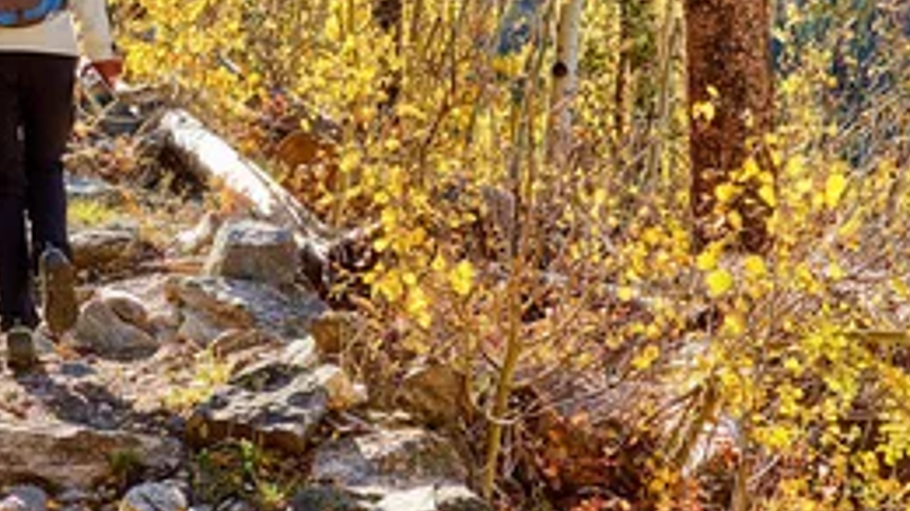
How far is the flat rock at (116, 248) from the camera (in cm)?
736.7
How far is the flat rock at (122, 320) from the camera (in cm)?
634.8
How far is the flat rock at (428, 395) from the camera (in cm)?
526.6
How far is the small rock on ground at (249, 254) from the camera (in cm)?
658.6
